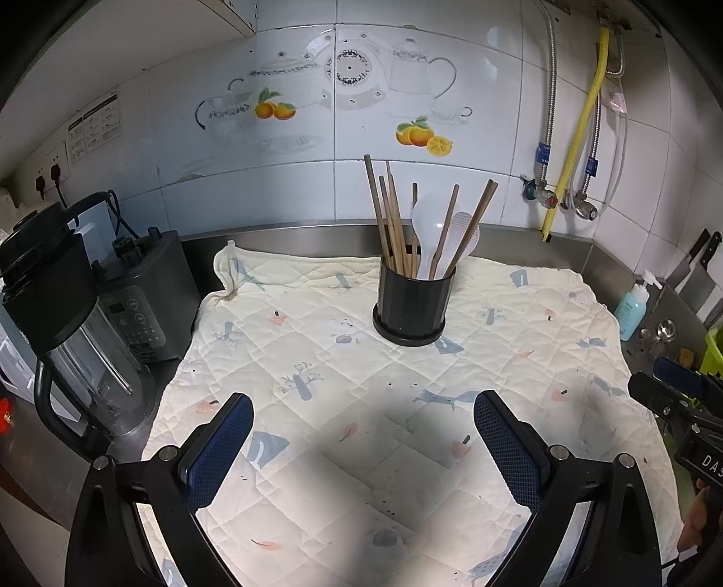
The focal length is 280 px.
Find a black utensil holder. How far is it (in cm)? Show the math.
Location: (407, 314)
Edge pixels: (378, 298), (445, 310)
Span in the image = √((445 - 378)² + (310 - 298)²) = 68 px
Physical span ≈ 9.5 cm
Distance = focal length · physical span / span in the image = 280 · 9.5 / 68 = 39.1 cm
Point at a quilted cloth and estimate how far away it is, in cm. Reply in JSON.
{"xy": [365, 475], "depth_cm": 25.1}
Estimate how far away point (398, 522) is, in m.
0.211
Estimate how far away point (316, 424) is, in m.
0.297
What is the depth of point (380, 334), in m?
0.411
